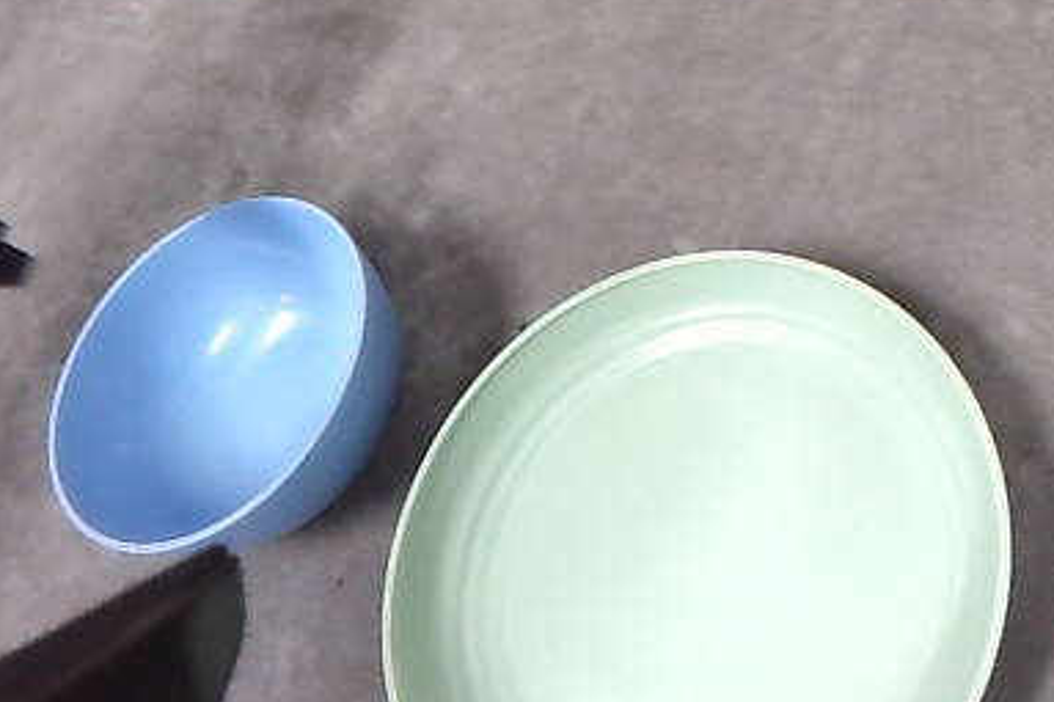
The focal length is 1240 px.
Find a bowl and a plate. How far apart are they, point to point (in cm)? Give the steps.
Bowl: at (227, 384), depth: about 48.8 cm
Plate: at (697, 576), depth: about 38.4 cm
Offset in the image plane: about 19.2 cm
Depth offset = 48.8 - 38.4 = 10.4 cm
Distance = sqrt(offset in the image plane^2 + depth offset^2) = sqrt(19.2^2 + 10.4^2) = 21.8 cm
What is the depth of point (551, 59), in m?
0.52
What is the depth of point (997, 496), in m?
0.34
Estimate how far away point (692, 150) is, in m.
0.47
